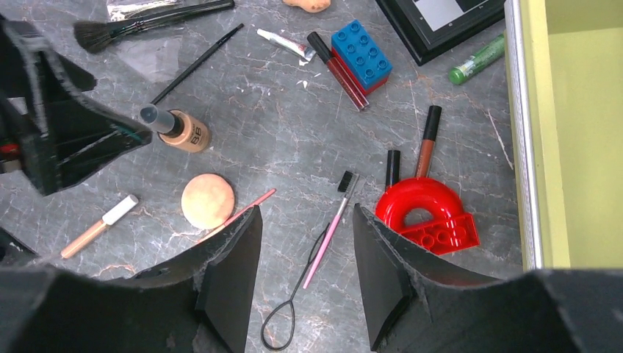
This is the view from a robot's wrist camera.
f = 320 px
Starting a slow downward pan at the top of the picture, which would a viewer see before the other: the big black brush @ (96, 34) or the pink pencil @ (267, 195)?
the big black brush

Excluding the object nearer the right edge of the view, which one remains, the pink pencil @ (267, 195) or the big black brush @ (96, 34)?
the big black brush

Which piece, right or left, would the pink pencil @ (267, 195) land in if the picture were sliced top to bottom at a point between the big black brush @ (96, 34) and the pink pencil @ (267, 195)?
right

